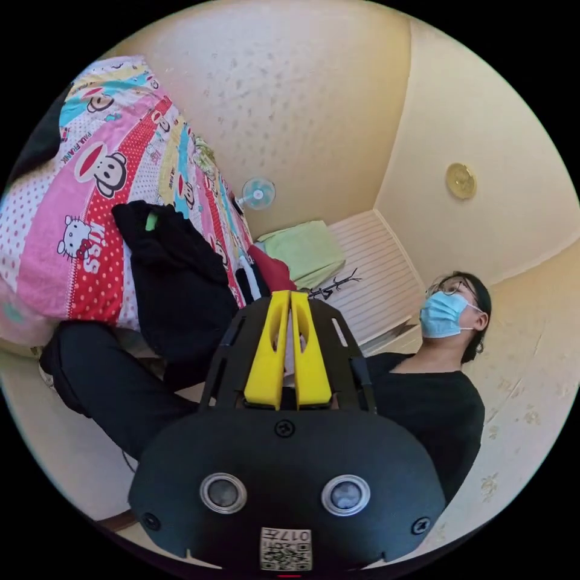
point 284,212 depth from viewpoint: 2.59 meters.
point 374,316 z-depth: 2.86 meters.
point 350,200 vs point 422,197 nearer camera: Point 422,197.
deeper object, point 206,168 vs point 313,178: Point 313,178.
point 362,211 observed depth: 3.27 meters.
